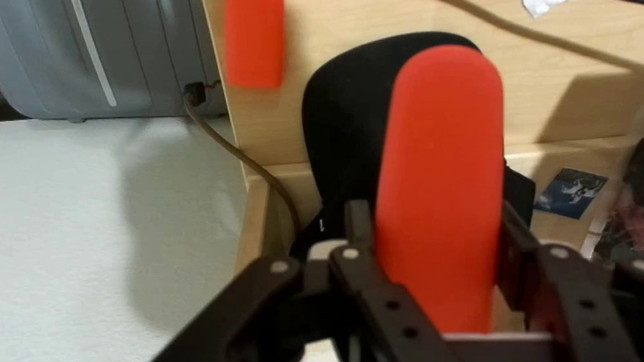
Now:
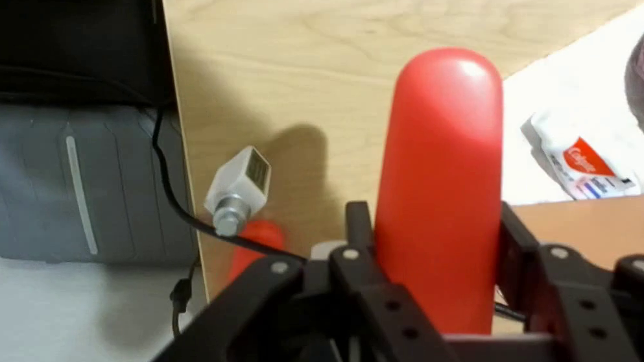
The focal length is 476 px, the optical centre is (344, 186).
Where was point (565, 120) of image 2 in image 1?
out of view
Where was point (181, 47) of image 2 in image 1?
out of view
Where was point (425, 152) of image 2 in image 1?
moved
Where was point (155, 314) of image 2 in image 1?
[181, 160]
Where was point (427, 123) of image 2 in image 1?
moved
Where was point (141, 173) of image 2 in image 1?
[146, 12]
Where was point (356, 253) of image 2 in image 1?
on the gripper
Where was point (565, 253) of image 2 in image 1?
on the gripper
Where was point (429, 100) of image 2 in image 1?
moved
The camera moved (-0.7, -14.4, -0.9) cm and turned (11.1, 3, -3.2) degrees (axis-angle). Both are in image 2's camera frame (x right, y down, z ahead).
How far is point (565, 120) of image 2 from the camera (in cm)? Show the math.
In image 1: out of view, so can't triangulate
Depth by eye: about 32.3 cm
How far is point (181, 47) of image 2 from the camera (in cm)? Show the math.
In image 1: out of view, so can't triangulate
Depth by eye: about 29.1 cm
